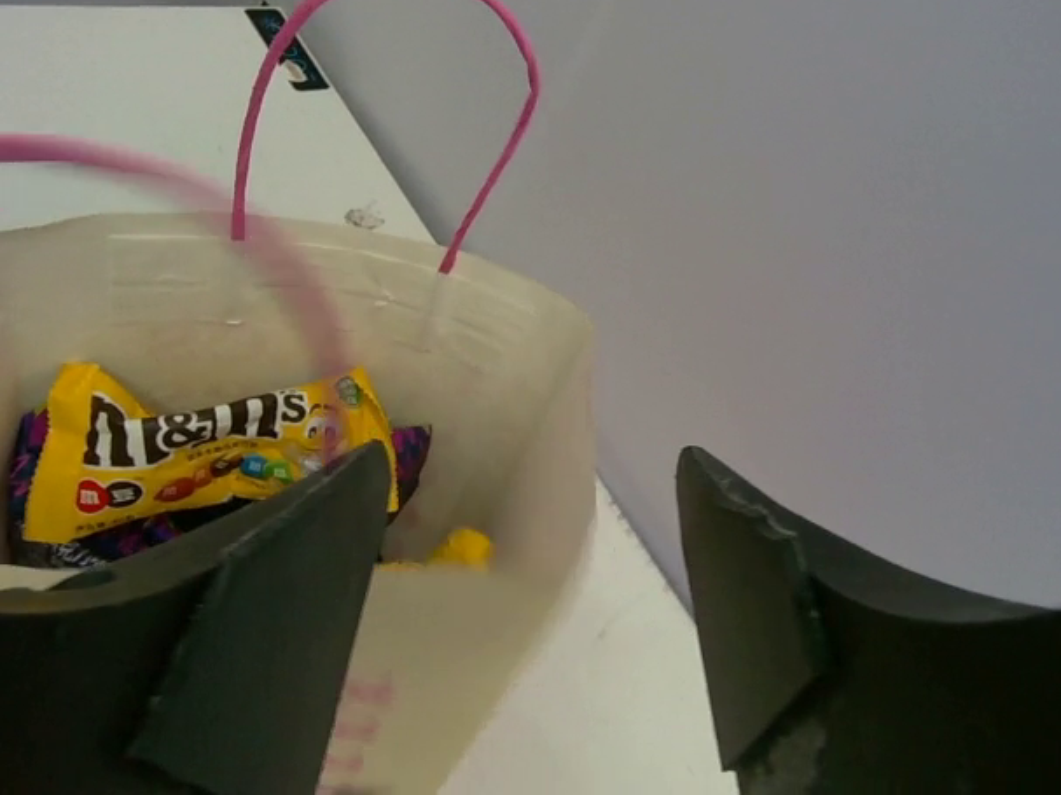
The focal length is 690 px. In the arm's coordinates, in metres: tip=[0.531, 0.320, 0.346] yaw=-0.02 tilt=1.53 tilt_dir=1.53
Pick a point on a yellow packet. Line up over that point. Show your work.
Yellow packet: at (117, 463)
Spot straight below the gripper: (306, 720)
Offset right in the picture ~ -0.103 m
Offset up in the picture ~ 0.047 m
Picture right, in the arm's axes = (cos(yaw), sin(yaw)) = (cos(-0.02), sin(-0.02)) = (1.000, -0.020)
Picture up, in the arm's axes = (-sin(yaw), cos(yaw)) = (0.020, 1.000)
Move = offset right * picture right + offset up * picture up = -0.103 * (1.000, -0.020) + 0.047 * (0.020, 1.000) = (-0.102, 0.049) m
New position = tip + move = (0.531, 0.320) + (-0.102, 0.049) = (0.429, 0.369) m
Distance to move = sqrt((-0.102)**2 + 0.049**2) = 0.113 m
Lined up to begin with (within 0.02 m)? 0.113 >= 0.02, so no
